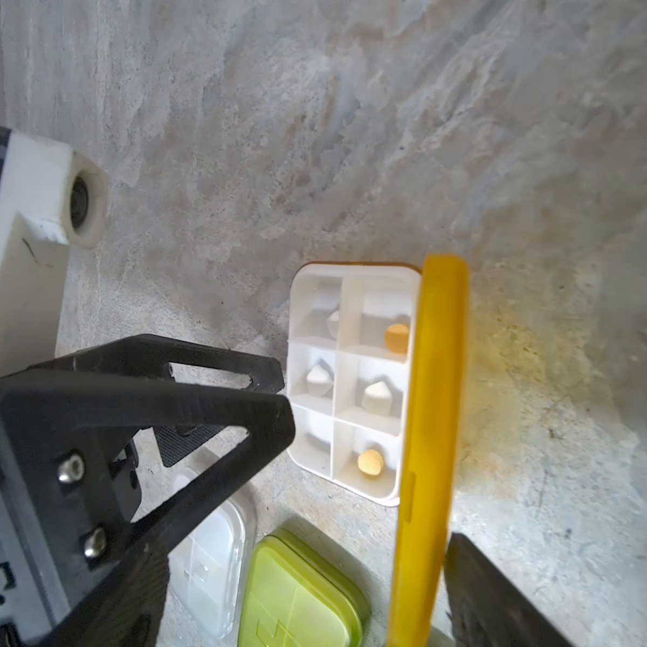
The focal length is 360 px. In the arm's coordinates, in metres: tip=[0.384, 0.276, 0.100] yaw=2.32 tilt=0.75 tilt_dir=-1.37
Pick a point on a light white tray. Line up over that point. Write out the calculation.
Light white tray: pixel (374, 293)
Going straight down, the gripper lands at: (420, 450)
Offset right in the picture ≈ -0.022 m
Offset up in the picture ≈ 0.064 m
Picture right, in the arm's axes = (cos(yaw), sin(yaw)) = (cos(2.32), sin(2.32)) = (-0.681, 0.732)
Picture up, in the arm's axes = (-sin(yaw), cos(yaw)) = (-0.732, -0.681)
Move = offset right × picture right + offset up × picture up = -0.022 × (-0.681, 0.732) + 0.064 × (-0.732, -0.681) = (-0.032, -0.060) m
New position = tip + move = (0.384, 0.276) + (-0.032, -0.060) = (0.352, 0.216) m
Distance to move = √((-0.032)² + (-0.060)²) = 0.068 m
Lined up before the move (within 0.02 m)? 0.068 ≥ 0.02, so no
